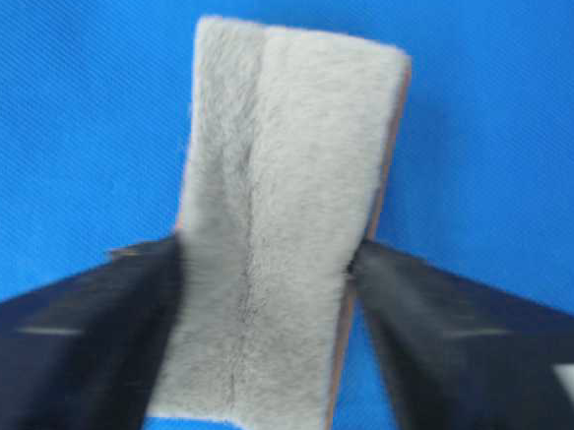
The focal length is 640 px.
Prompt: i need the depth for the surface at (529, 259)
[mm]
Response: approx. 188 millimeters

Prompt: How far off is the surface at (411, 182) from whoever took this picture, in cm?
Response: approx. 18.6 centimeters

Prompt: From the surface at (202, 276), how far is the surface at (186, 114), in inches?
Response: approx. 1.9 inches

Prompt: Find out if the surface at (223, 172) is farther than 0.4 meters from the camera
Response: no

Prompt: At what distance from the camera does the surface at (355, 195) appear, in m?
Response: approx. 0.158 meters

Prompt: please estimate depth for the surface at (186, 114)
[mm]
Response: approx. 182 millimeters

